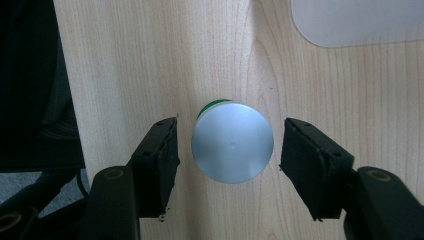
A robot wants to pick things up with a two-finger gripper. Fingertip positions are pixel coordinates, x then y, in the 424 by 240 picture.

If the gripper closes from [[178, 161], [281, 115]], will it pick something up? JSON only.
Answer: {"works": true}

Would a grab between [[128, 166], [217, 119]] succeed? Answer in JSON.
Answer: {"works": false, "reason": "finger_hits_object"}

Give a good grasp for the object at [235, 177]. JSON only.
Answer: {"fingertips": [[181, 154], [272, 108]]}

